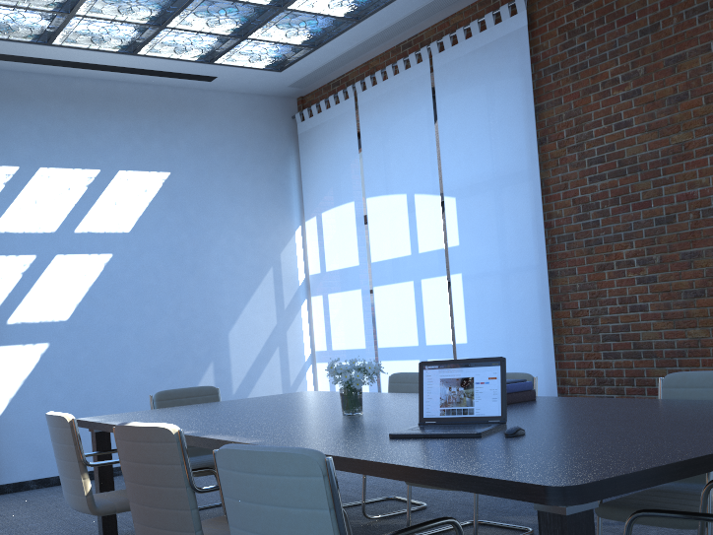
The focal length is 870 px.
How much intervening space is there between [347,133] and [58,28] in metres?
2.99

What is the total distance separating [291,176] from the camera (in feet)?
33.2

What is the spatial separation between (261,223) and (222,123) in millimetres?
1159

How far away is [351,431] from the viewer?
3.76 m

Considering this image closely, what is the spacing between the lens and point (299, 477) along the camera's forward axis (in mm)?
2421

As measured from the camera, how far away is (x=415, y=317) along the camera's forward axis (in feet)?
27.3

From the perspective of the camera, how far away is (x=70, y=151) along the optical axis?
8816mm

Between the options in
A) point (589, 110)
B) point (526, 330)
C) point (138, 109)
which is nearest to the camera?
point (589, 110)

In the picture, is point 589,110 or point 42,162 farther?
point 42,162

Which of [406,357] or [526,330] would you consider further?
[406,357]

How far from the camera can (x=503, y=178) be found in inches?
285

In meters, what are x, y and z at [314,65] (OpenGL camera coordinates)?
(-0.42, 2.06, -9.10)

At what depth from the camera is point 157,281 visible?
360 inches

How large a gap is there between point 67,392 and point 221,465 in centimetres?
632

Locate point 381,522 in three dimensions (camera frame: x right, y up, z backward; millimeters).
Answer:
(162, -1645, -5540)

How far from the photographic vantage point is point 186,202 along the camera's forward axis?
9406 millimetres

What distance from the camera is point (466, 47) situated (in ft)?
25.0

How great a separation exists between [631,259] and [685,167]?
0.76 metres

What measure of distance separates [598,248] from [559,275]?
0.44m

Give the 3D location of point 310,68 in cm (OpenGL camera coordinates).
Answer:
(-47, 205, -919)

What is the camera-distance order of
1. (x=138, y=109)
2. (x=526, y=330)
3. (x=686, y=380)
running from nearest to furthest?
(x=686, y=380) < (x=526, y=330) < (x=138, y=109)

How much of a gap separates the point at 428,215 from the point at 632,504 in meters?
4.72

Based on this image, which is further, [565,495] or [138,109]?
[138,109]
